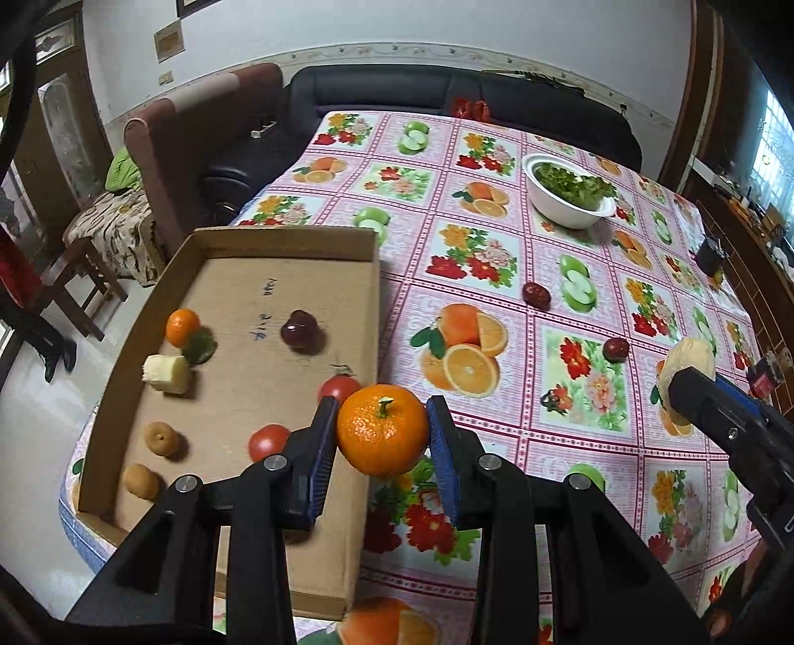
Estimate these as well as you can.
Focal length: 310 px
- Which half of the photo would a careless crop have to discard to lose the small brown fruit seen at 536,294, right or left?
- Right.
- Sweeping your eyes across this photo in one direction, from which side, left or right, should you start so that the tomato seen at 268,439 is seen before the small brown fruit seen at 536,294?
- Left.
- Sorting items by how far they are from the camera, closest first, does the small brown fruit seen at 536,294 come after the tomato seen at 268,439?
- Yes.
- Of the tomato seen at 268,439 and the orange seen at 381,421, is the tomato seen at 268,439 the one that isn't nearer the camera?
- Yes.
